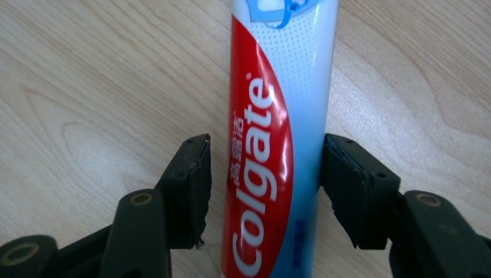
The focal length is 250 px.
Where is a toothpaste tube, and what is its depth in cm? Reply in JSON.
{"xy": [284, 29], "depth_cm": 7.7}
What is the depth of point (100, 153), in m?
0.133
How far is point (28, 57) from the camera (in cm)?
13.5
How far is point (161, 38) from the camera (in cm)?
12.7
